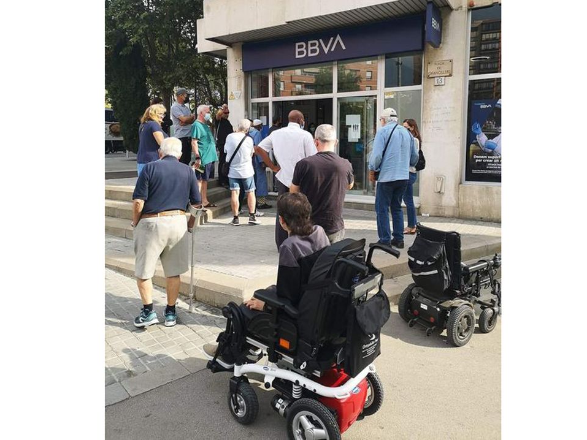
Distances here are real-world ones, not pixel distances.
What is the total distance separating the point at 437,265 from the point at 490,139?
542 centimetres

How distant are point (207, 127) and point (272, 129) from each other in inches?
119

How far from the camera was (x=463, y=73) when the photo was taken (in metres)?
9.20

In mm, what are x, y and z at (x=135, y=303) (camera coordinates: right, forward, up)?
(-1653, 5484, -868)

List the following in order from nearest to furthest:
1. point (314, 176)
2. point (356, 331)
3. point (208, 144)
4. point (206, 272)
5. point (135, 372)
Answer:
point (356, 331) < point (135, 372) < point (314, 176) < point (206, 272) < point (208, 144)

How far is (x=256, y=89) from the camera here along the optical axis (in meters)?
12.5

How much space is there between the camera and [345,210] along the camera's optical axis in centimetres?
1068

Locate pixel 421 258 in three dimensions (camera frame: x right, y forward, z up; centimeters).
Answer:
(114, 468, -34)

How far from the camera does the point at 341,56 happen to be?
10.6 meters

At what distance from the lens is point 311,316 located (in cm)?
301

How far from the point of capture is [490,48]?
9.06 metres

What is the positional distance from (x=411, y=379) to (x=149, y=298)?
95.0 inches

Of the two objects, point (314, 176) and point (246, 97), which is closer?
point (314, 176)

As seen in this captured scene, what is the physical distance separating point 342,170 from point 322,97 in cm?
691

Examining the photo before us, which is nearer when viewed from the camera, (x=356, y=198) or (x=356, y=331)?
(x=356, y=331)

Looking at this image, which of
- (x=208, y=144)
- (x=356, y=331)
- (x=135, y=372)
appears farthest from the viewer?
(x=208, y=144)

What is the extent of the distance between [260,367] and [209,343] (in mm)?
1287

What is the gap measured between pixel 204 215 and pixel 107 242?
1878 mm

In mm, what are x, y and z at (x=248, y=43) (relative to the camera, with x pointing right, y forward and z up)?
(-1054, 12161, 4111)

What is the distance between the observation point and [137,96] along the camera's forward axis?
881 inches

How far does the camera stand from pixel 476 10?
912cm

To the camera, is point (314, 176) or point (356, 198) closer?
point (314, 176)

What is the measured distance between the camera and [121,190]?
1001 cm
